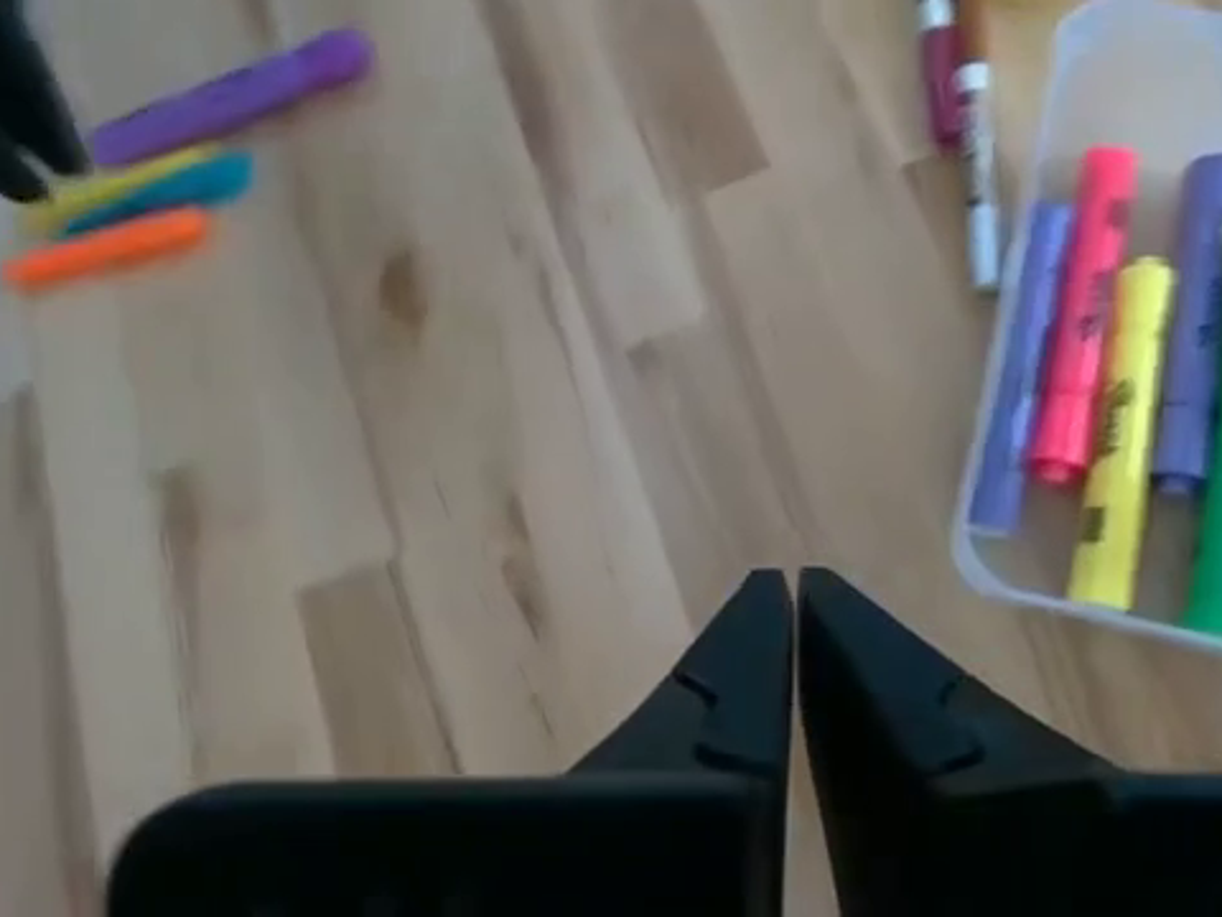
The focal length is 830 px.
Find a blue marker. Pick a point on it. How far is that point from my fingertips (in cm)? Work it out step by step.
Where the fingertips would meet: at (800, 600), depth ≈ 10.9 cm
Blue marker: at (210, 182), depth ≈ 33.6 cm
Forward = object depth − fingertip depth = 33.6 − 10.9 = 22.7 cm
Right of the fingertips ≈ -22.0 cm
Down from the fingertips ≈ -13.2 cm
Straight-line distance = √(forward² + right² + down²) = √(22.7² + (-22.0)² + (-13.2)²) = 34.3 cm
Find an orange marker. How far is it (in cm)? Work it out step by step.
Pixel: (171, 230)
Edges: (9, 280), (209, 219)
Size in the image = √((209 − 9)² + (280 − 219)²) = 209 px
Physical size ≈ 8.9 cm
Depth = focal length × physical size ÷ size in the image = 830 × 8.9 ÷ 209 = 35.3 cm
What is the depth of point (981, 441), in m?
0.278
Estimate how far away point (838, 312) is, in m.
0.301
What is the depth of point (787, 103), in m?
0.324
